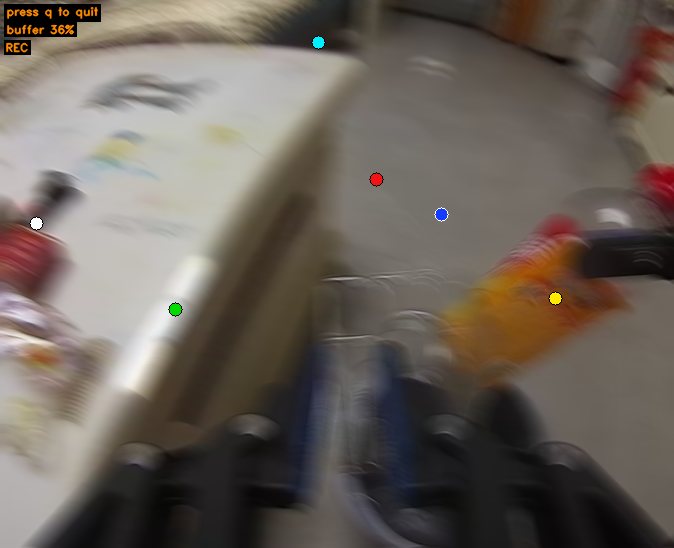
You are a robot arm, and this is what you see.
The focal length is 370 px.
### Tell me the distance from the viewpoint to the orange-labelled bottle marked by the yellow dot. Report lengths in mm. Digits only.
164

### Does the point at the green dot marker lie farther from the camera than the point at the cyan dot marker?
no

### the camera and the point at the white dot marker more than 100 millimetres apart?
yes

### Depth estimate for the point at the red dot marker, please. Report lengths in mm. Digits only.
972

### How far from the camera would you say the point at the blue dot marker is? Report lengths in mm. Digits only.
905

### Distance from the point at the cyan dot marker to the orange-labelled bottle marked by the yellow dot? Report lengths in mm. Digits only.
1448

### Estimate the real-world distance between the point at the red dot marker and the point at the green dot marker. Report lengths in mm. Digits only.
836

